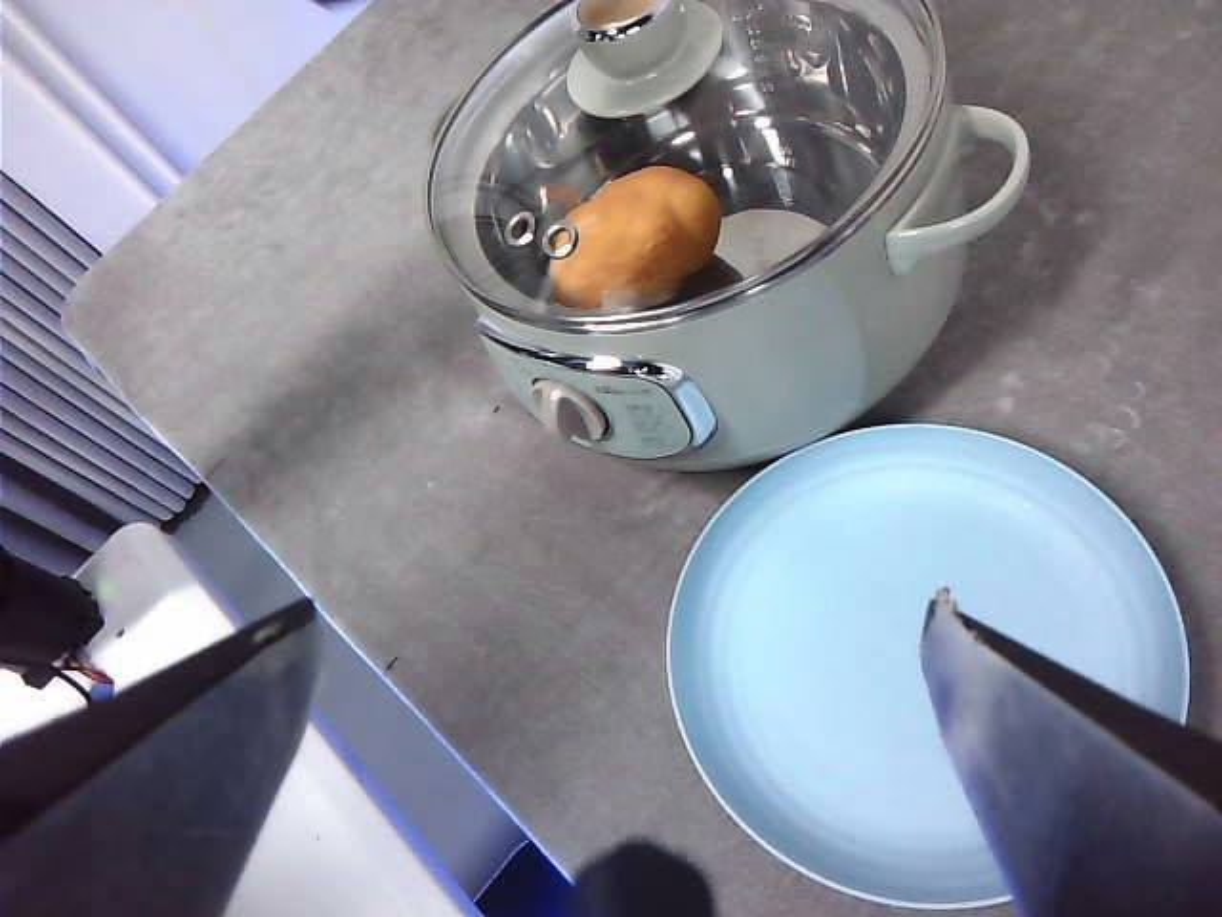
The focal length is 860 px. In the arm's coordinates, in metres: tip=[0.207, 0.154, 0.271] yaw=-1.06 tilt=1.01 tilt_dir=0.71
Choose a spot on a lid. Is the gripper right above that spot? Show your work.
Lid: at (795, 106)
Where the gripper would land: (807, 882)
Gap right in the picture ≈ 0.042 m
Gap up in the picture ≈ 0.353 m
Picture right, in the arm's axes = (cos(yaw), sin(yaw)) = (cos(-1.06), sin(-1.06)) = (0.489, -0.872)
Picture up, in the arm's axes = (-sin(yaw), cos(yaw)) = (0.872, 0.489)
Move = gap right × picture right + gap up × picture up = 0.042 × (0.489, -0.872) + 0.353 × (0.872, 0.489) = (0.328, 0.136) m
New position = tip + move = (0.207, 0.154) + (0.328, 0.136) = (0.535, 0.290) m
Length of the move = √(0.328² + 0.136²) = 0.355 m
Lined up (within 0.02 m)? 0.355 ≥ 0.02, so no
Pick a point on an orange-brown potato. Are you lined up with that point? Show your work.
Orange-brown potato: at (652, 224)
Where the gripper would land: (807, 882)
Gap right in the picture ≈ -0.032 m
Gap up in the picture ≈ 0.269 m
Picture right, in the arm's axes = (cos(yaw), sin(yaw)) = (cos(-1.06), sin(-1.06)) = (0.489, -0.872)
Picture up, in the arm's axes = (-sin(yaw), cos(yaw)) = (0.872, 0.489)
Move = gap right × picture right + gap up × picture up = -0.032 × (0.489, -0.872) + 0.269 × (0.872, 0.489) = (0.219, 0.159) m
New position = tip + move = (0.207, 0.154) + (0.219, 0.159) = (0.426, 0.313) m
Length of the move = √(0.219² + 0.159²) = 0.271 m
Lined up (within 0.02 m)? 0.271 ≥ 0.02, so no
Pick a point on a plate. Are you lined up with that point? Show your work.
Plate: at (808, 726)
Where the gripper would land: (807, 882)
Gap right in the picture ≈ 0.007 m
Gap up in the picture ≈ 0.061 m
Picture right, in the arm's axes = (cos(yaw), sin(yaw)) = (cos(-1.06), sin(-1.06)) = (0.489, -0.872)
Picture up, in the arm's axes = (-sin(yaw), cos(yaw)) = (0.872, 0.489)
Move = gap right × picture right + gap up × picture up = 0.007 × (0.489, -0.872) + 0.061 × (0.872, 0.489) = (0.057, 0.024) m
New position = tip + move = (0.207, 0.154) + (0.057, 0.024) = (0.264, 0.178) m
Length of the move = √(0.057² + 0.024²) = 0.062 m
Lined up (within 0.02 m)? 0.062 ≥ 0.02, so no
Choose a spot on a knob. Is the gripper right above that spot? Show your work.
Knob: at (569, 411)
Where the gripper would land: (807, 882)
Gap right in the picture ≈ -0.076 m
Gap up in the picture ≈ 0.183 m
Picture right, in the arm's axes = (cos(yaw), sin(yaw)) = (cos(-1.06), sin(-1.06)) = (0.489, -0.872)
Picture up, in the arm's axes = (-sin(yaw), cos(yaw)) = (0.872, 0.489)
Move = gap right × picture right + gap up × picture up = -0.076 × (0.489, -0.872) + 0.183 × (0.872, 0.489) = (0.122, 0.156) m
New position = tip + move = (0.207, 0.154) + (0.122, 0.156) = (0.329, 0.310) m
Length of the move = √(0.122² + 0.156²) = 0.198 m
Lined up (within 0.02 m)? 0.198 ≥ 0.02, so no
